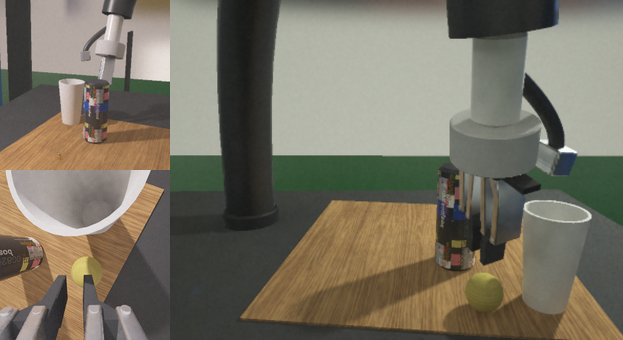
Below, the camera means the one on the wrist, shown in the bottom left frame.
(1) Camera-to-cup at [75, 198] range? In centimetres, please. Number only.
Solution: 11.8
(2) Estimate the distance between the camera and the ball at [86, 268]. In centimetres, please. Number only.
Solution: 12.3
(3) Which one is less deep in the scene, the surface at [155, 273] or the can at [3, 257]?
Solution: can at [3, 257]
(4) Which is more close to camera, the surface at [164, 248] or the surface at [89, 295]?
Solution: surface at [89, 295]
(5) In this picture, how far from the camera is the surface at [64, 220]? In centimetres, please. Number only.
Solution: 9.0
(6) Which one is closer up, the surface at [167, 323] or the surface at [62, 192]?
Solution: surface at [62, 192]
